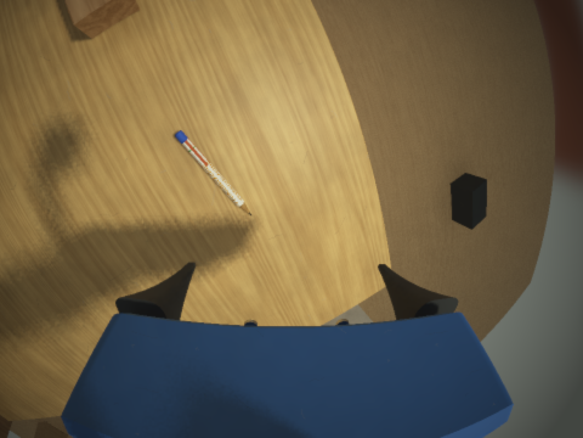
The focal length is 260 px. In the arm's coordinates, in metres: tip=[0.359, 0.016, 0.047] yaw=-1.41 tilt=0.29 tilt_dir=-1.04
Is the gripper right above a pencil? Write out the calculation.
Pencil: at (210, 170)
Where the gripper would land: (249, 204)
Offset right in the picture ≈ -0.036 m
Offset up in the picture ≈ 0.036 m
Picture right, in the arm's axes = (cos(yaw), sin(yaw)) = (cos(-1.41), sin(-1.41)) = (0.160, -0.987)
Picture up, in the arm's axes = (-sin(yaw), cos(yaw)) = (0.987, 0.160)
Move = offset right × picture right + offset up × picture up = -0.036 × (0.160, -0.987) + 0.036 × (0.987, 0.160) = (0.030, 0.041) m
Target = tip + move = (0.359, 0.016) + (0.030, 0.041) = (0.389, 0.057) m
Distance to move = √(0.030² + 0.041²) = 0.051 m
Lined up (within 0.02 m)? 0.051 ≥ 0.02, so no
